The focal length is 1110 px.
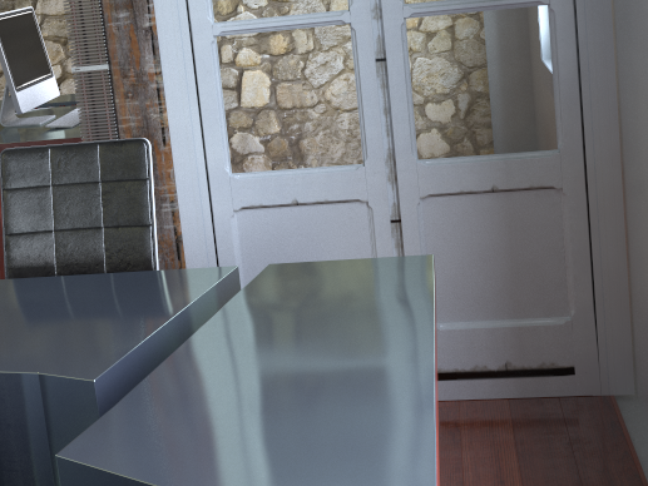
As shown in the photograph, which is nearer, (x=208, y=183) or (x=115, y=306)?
(x=115, y=306)

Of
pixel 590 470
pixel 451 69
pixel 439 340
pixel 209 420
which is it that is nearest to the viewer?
pixel 209 420

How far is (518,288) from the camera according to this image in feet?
10.9

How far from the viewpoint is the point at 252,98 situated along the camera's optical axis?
127 inches

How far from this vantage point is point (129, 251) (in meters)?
2.96

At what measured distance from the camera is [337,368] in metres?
1.99

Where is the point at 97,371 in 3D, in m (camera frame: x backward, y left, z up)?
(-2.08, 0.42, -0.24)

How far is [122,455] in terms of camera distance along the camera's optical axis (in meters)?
1.74

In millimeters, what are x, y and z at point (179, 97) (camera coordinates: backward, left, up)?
(-3219, 423, 427)

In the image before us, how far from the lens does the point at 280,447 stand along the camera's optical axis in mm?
1722

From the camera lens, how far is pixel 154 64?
319 cm

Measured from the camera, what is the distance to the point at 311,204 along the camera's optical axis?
3291 millimetres

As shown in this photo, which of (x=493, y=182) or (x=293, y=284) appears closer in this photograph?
(x=293, y=284)

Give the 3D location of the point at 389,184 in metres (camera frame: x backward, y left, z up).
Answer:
(-3.26, -0.19, 0.17)

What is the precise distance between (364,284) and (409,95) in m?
0.92

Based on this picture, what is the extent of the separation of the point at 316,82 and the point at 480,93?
0.47 m

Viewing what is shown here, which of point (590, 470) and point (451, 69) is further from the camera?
point (451, 69)

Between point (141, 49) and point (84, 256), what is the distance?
64 cm

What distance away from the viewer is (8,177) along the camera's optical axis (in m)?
2.99

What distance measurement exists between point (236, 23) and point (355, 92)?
398 mm

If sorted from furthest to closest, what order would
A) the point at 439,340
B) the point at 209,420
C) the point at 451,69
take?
1. the point at 439,340
2. the point at 451,69
3. the point at 209,420

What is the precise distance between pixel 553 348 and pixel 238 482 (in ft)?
6.16

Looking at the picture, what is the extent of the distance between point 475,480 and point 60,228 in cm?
126
